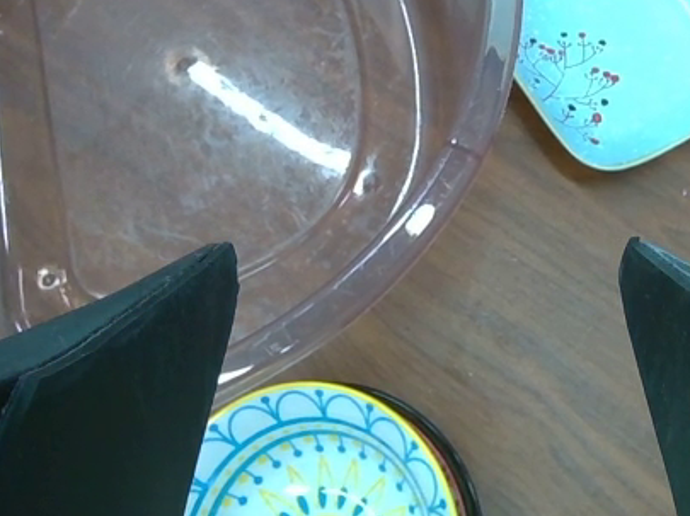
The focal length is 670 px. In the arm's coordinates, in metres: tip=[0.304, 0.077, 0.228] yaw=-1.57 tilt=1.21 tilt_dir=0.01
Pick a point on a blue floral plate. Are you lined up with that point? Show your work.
Blue floral plate: pixel (319, 481)
Where the gripper would land, going straight down: (439, 342)
Offset right in the image ~ -0.050 m
Offset up in the image ~ -0.063 m
Image right, in the arm's axes = (cos(yaw), sin(yaw)) = (cos(-1.57), sin(-1.57)) = (0.001, -1.000)
Image up, in the arm's axes = (-sin(yaw), cos(yaw)) = (1.000, 0.001)
Move = offset right * image right + offset up * image up = -0.050 * (0.001, -1.000) + (-0.063) * (1.000, 0.001) = (-0.063, 0.050) m
Target = tip + move = (0.304, 0.077) + (-0.063, 0.050) = (0.241, 0.127) m
Length of the move = sqrt((-0.063)**2 + 0.050**2) = 0.080 m
Lined up (within 0.02 m)? 0.080 >= 0.02, so no
